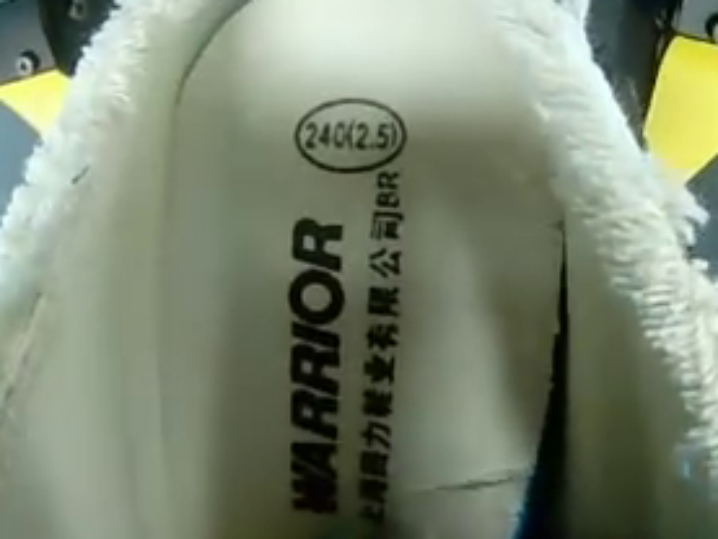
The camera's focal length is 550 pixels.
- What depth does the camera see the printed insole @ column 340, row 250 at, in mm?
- It's roughly 83 millimetres from the lens.
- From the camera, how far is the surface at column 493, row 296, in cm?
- 8 centimetres from the camera.
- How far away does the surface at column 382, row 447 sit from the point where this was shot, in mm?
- I'd say 83 millimetres.
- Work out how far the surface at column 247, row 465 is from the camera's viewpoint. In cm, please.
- It's 9 centimetres away.
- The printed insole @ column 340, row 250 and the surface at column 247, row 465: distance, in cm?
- Somewhere around 4 centimetres.
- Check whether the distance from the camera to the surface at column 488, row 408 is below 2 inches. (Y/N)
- N.
